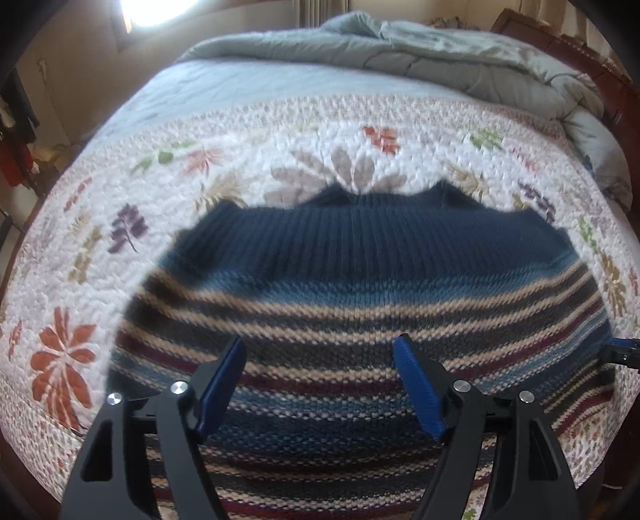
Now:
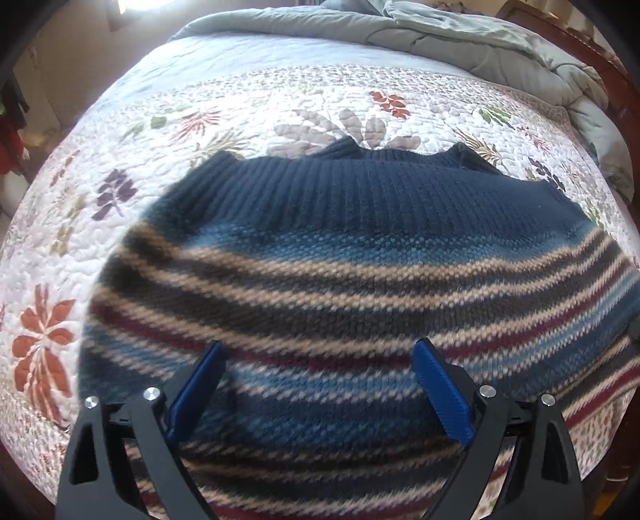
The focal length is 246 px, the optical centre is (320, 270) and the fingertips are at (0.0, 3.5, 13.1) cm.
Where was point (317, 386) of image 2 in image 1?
[300, 406]
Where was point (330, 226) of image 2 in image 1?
[315, 274]
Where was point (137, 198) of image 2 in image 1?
[149, 236]
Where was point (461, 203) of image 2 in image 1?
[437, 245]
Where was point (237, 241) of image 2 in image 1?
[237, 285]
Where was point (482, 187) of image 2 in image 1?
[461, 226]
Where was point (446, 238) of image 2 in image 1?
[418, 280]
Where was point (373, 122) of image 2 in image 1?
[362, 161]
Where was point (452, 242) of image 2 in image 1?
[423, 284]
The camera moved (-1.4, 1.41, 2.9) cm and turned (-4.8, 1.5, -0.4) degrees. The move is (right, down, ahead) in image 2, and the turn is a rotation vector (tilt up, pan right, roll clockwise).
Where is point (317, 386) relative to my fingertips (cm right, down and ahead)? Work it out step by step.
Match in image 1: (300, 406)
Lens distortion: too large to triangulate
Estimated depth ≈ 10.6 cm
Right of the camera ≈ -0.1 cm
Down from the camera ≈ 5.4 cm
Offset = (right, down, depth) - fingertips = (-0.1, 5.4, 10.6) - (0.0, 3.5, 13.1) = (-0.1, 1.9, -2.5) cm
Would closing now pinch that exact spot? maybe
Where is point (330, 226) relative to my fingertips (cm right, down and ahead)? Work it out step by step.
Match in image 1: (315, 274)
Lens distortion: small
With the camera's turn undone = (315, 274) rotated by (4.8, -1.5, 0.4) degrees = (309, 253)
Shift in y = 253 - 226 = 27 px
Pixels from centre = 253 - 270 = -17 px
Depth = (focal length · move down - pixels from centre · move ahead) / shift = (246 · 1.41 - (-17) · 2.9) / 27 = (346.86 - (-49.3)) / 27 = 396.16 / 27 = 14.7 cm
Right of the camera = (x - centre x) · depth / focal length = (330 - 320) · 14.7 / 246 = 0.6 cm
Down from the camera = (y - centre y) · depth / focal length = (226 - 270) · 14.7 / 246 = -2.6 cm
Offset = (right, down, depth) - fingertips = (0.6, -2.6, 14.7) - (0.0, 3.5, 13.1) = (0.6, -6.1, 1.6) cm
Would closing now pinch that exact spot? no
